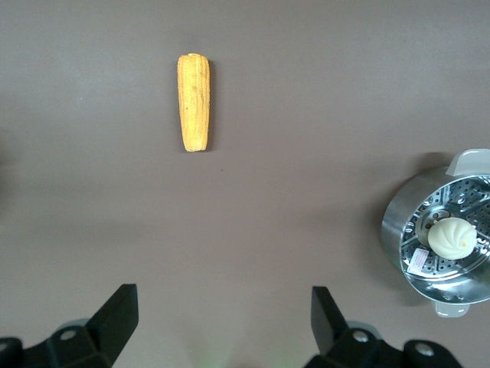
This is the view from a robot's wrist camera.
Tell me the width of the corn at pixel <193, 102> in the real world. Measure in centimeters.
Roughly 5.1 cm.
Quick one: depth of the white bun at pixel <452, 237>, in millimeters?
Roughly 531 mm from the viewpoint.
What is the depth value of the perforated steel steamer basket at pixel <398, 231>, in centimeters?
It's 50.5 cm away.
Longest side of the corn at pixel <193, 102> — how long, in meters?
Maybe 0.155 m.
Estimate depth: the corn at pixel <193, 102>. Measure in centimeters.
It's roughly 47.6 cm from the lens.
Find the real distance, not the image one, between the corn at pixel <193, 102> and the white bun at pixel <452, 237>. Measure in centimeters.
51.3 cm
